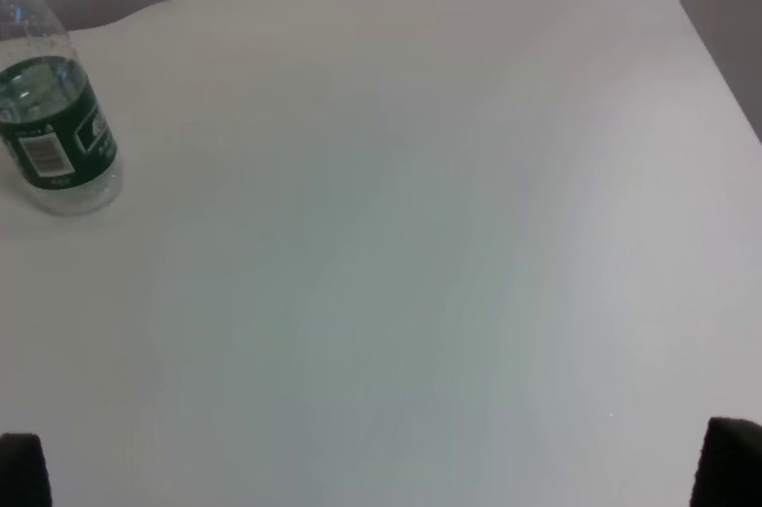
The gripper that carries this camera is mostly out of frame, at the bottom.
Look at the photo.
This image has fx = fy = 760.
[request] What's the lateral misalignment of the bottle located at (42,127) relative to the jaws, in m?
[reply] left 0.166 m
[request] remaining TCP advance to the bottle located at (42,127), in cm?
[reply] about 31.3 cm
